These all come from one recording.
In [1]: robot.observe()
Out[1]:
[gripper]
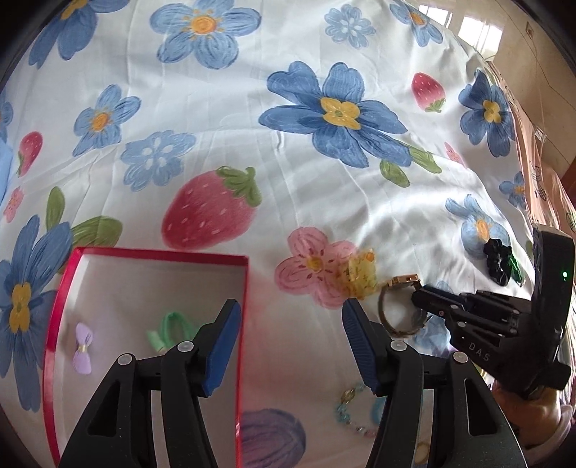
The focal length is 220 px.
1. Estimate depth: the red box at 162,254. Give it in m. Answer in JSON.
{"value_m": 0.170}
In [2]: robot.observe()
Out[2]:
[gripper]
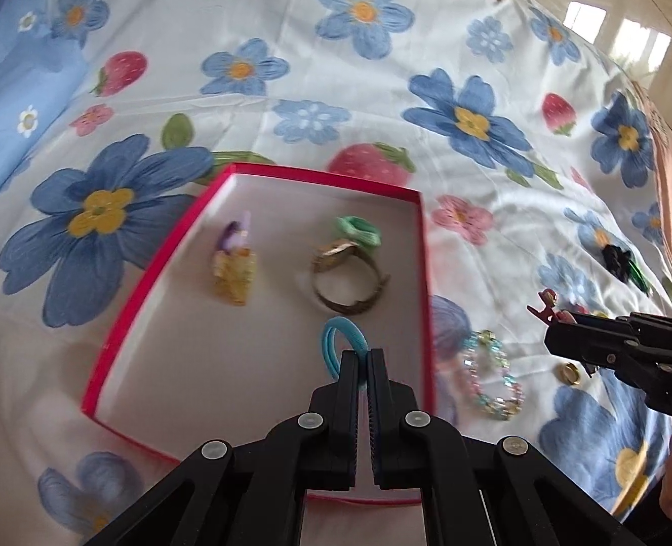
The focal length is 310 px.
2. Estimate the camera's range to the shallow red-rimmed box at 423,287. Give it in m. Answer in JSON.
{"value_m": 0.237}
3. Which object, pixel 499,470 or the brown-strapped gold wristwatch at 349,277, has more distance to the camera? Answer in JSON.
{"value": "brown-strapped gold wristwatch at 349,277"}
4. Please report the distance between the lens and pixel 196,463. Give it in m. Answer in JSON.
{"value_m": 0.062}
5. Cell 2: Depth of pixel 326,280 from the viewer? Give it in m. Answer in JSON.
{"value_m": 0.256}
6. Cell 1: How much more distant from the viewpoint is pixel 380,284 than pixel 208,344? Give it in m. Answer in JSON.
{"value_m": 0.117}
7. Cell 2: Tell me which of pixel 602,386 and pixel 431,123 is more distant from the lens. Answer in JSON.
{"value": "pixel 431,123"}
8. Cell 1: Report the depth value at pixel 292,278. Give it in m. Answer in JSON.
{"value_m": 0.191}
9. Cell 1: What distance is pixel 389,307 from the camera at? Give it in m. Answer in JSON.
{"value_m": 0.183}
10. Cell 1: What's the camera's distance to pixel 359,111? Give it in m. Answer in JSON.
{"value_m": 0.344}
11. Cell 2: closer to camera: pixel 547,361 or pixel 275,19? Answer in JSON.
{"value": "pixel 547,361"}
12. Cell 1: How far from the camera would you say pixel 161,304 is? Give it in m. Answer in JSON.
{"value_m": 0.163}
